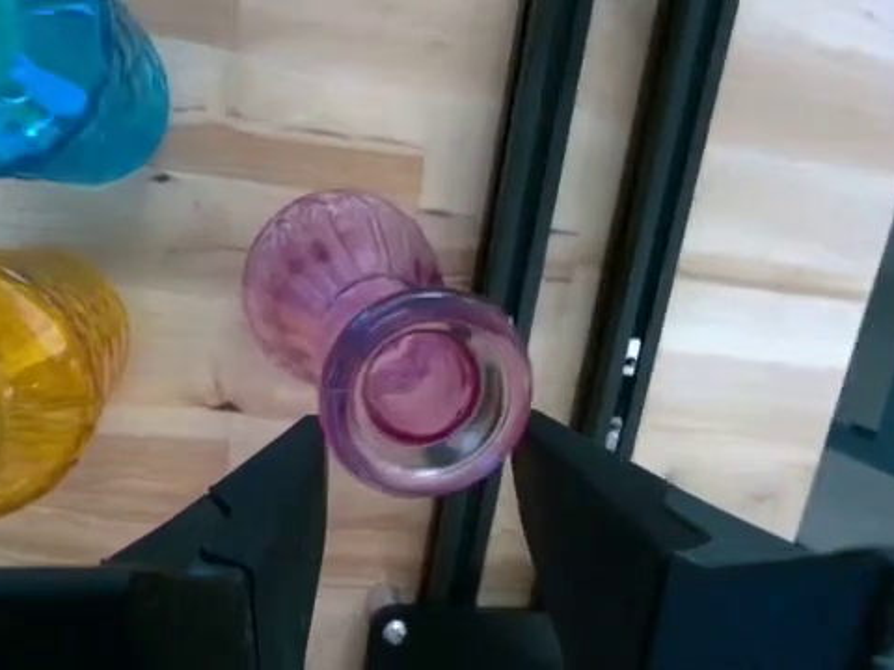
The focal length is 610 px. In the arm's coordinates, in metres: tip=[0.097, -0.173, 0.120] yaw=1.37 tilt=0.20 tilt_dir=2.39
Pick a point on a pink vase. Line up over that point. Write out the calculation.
Pink vase: at (390, 354)
Spot straight below the gripper: (422, 438)
Offset right in the picture ≈ -0.008 m
Offset up in the picture ≈ 0.018 m
Picture right, in the arm's axes = (cos(yaw), sin(yaw)) = (cos(1.37), sin(1.37)) = (0.199, 0.980)
Picture up, in the arm's axes = (-sin(yaw), cos(yaw)) = (-0.980, 0.199)
Move = offset right · picture right + offset up · picture up = -0.008 · (0.199, 0.980) + 0.018 · (-0.980, 0.199) = (-0.019, -0.004) m
New position = tip + move = (0.097, -0.173) + (-0.019, -0.004) = (0.078, -0.177) m
Length of the move = √((-0.019)² + (-0.004)²) = 0.019 m
Lined up already (within 0.02 m)? 0.019 < 0.02, so yes
